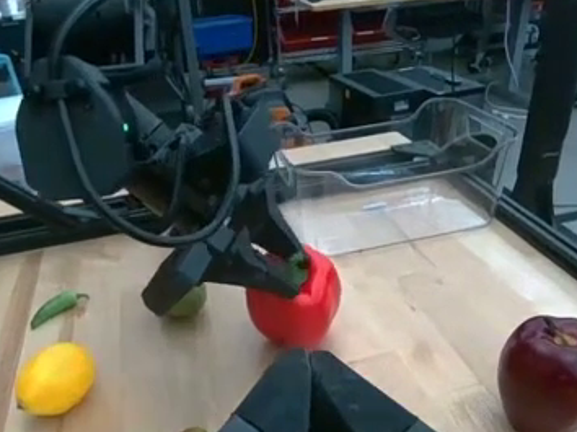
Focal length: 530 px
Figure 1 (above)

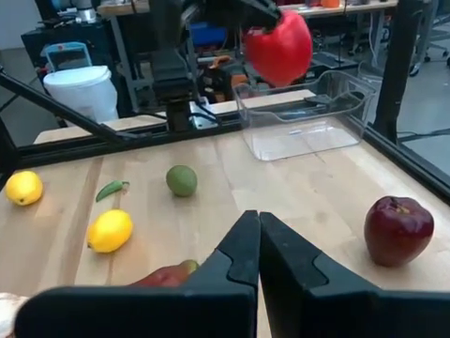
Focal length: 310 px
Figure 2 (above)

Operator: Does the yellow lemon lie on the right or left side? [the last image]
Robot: Left
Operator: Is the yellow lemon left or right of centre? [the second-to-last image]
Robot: Left
